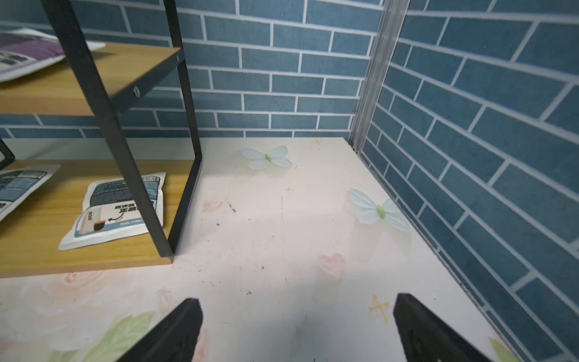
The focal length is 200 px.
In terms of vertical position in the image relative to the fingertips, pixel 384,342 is further down.
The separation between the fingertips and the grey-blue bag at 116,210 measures 0.283m.
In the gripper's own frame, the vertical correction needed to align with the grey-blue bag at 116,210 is 0.053m down.
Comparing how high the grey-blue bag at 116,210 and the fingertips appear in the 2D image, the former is higher.
